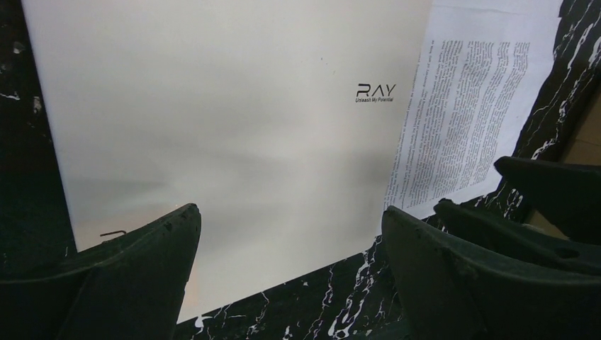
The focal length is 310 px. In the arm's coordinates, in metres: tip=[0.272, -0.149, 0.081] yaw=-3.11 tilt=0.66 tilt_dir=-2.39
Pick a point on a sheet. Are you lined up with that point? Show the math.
Sheet: at (209, 115)
Spot straight below the gripper: (242, 163)
Gap right in the picture ≈ -0.018 m
Gap up in the picture ≈ 0.035 m
Picture right, in the arm's axes = (cos(yaw), sin(yaw)) = (cos(-3.11), sin(-3.11)) = (-1.000, -0.032)
Picture up, in the arm's axes = (-sin(yaw), cos(yaw)) = (0.032, -1.000)
Move = gap right × picture right + gap up × picture up = -0.018 × (-1.000, -0.032) + 0.035 × (0.032, -1.000) = (0.019, -0.034) m
Goal = tip + move = (0.272, -0.149) + (0.019, -0.034) = (0.291, -0.183) m
Length of the move = √(0.019² + (-0.034)²) = 0.039 m
Lined up (within 0.02 m)? 0.039 ≥ 0.02, so no
